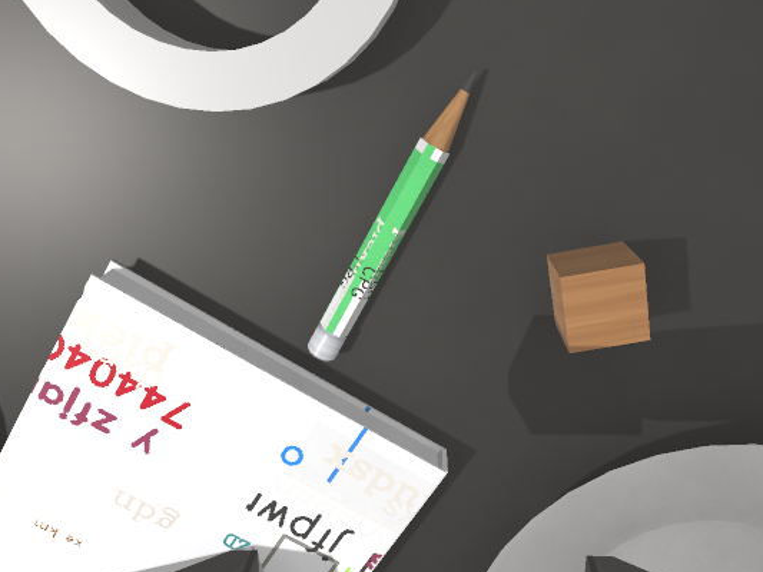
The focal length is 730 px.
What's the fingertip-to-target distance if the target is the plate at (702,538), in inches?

5.8 in

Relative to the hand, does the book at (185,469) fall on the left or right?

Left

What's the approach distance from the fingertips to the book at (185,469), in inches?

3.0 in

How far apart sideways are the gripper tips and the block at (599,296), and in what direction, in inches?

Right by 1.9 in

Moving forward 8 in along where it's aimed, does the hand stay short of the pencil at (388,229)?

No

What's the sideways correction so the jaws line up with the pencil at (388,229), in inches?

Left by 0.4 in

